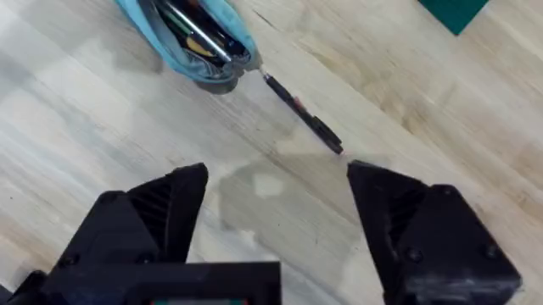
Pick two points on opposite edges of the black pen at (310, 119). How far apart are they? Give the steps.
Actual span ≈ 14.3 cm
Opposite edges: (261, 69), (342, 151)
Apparent span = sqrt((342 - 261)^2 + (151 - 69)^2) = 115 px
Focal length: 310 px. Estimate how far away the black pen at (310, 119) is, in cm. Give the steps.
Depth = focal length * actual span / apparent span = 310 * 14.3 / 115 = 38.5 cm
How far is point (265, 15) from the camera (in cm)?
38.5
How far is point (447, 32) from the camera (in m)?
0.394
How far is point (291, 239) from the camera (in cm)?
38.5
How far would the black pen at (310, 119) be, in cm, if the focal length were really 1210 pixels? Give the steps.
Depth = focal length * actual span / apparent span = 1210 * 14.3 / 115 = 150.5 cm
